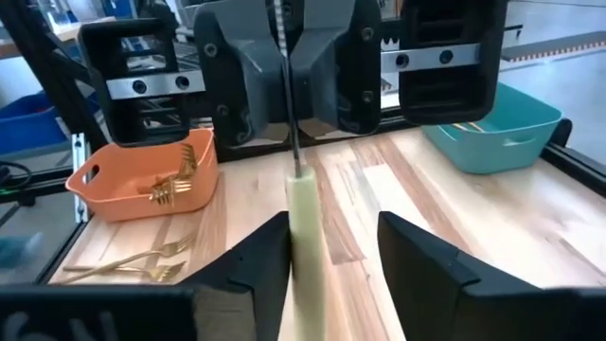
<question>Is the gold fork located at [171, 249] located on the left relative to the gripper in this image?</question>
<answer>yes</answer>
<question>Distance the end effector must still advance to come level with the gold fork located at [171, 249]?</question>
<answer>0.256 metres</answer>
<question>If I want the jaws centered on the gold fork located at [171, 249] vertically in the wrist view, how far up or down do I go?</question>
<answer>down: 0.190 metres</answer>
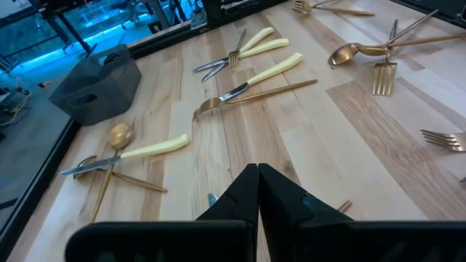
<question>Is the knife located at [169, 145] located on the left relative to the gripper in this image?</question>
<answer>yes</answer>
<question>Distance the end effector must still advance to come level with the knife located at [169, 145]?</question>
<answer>0.239 metres</answer>
